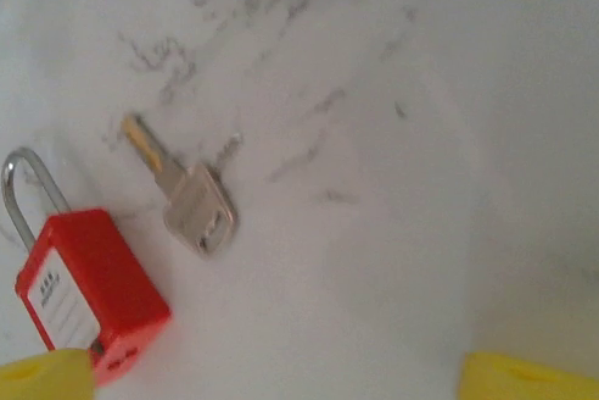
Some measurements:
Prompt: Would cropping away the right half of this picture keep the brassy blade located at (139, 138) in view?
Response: Yes

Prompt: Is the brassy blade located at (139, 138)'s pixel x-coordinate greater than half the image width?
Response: No

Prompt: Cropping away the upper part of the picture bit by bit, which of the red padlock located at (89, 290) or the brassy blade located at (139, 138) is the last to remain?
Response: The red padlock

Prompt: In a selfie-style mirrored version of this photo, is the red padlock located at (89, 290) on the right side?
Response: Yes

